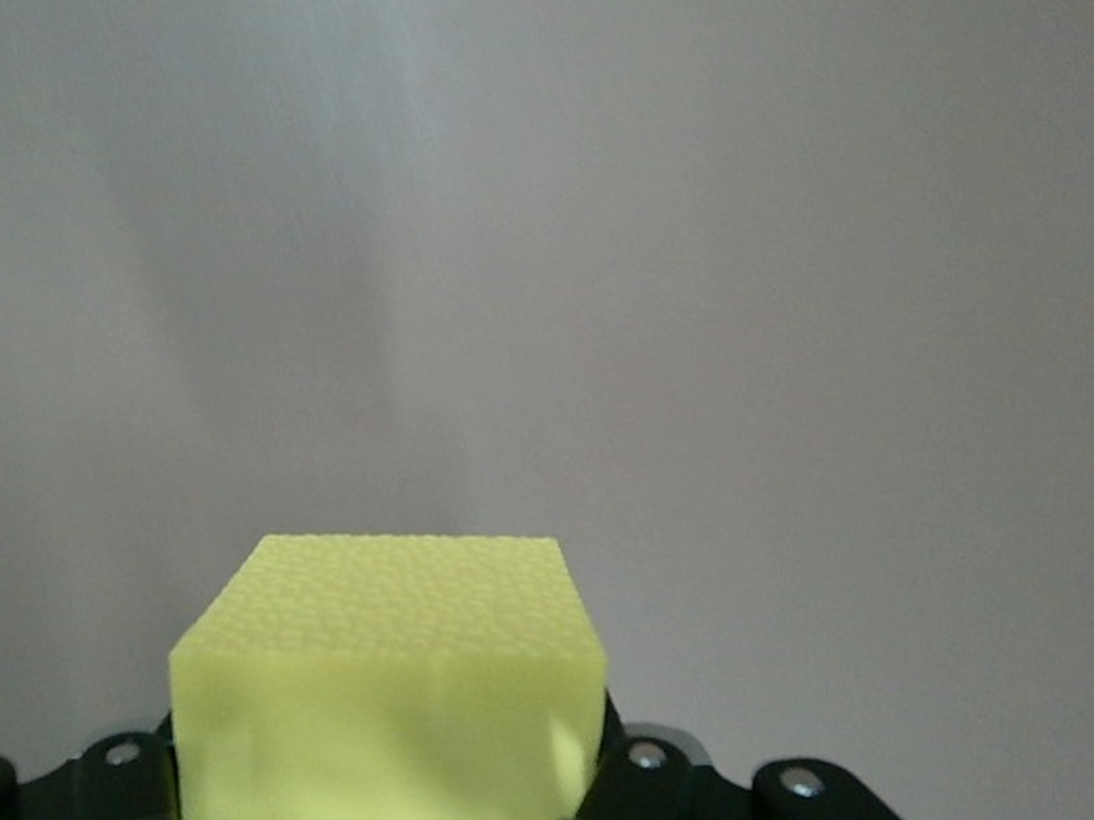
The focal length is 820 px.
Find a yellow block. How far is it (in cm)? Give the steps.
Location: (391, 696)
Opposite edges: (173, 718), (601, 718)
Size in pixels = 601 - 173 = 428 px
Physical size ≈ 6.2 cm
Depth = focal length · physical size / size in pixels = 820 · 6.2 / 428 = 11.9 cm
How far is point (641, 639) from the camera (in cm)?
31.7
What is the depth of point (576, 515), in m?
0.306
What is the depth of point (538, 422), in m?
0.299
